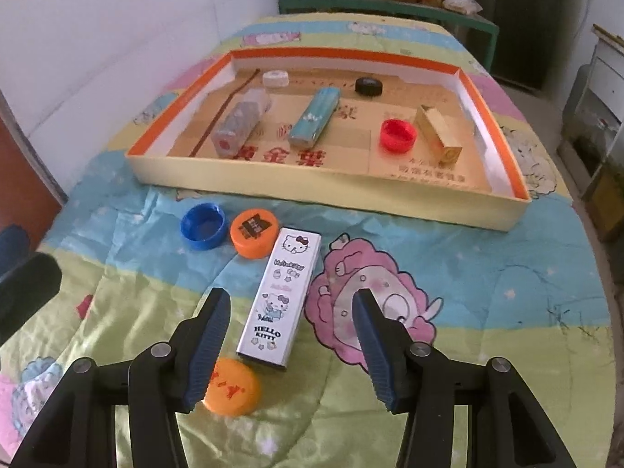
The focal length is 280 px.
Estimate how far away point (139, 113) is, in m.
0.305
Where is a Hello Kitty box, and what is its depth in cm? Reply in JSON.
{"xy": [269, 332], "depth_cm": 12.9}
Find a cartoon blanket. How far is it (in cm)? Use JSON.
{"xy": [521, 294], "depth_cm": 13.2}
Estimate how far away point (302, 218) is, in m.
0.179
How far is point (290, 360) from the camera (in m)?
0.129
